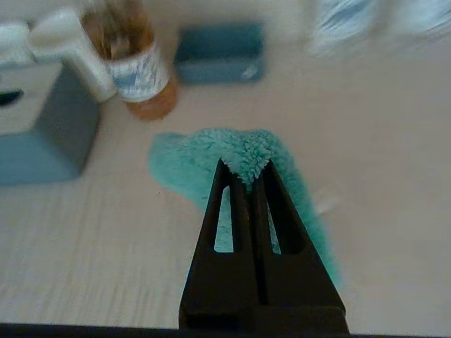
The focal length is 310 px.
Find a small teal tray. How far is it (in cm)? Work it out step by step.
Location: (219, 52)
Opposite edges: (177, 54), (263, 52)
Apparent size = √((263 - 177)² + (54 - 52)²) = 86 px
Actual size ≈ 11.3 cm
Depth = focal length · actual size / apparent size = 310 · 11.3 / 86 = 40.7 cm
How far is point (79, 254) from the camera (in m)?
0.30
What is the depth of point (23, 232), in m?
0.33
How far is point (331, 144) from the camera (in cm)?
32.5
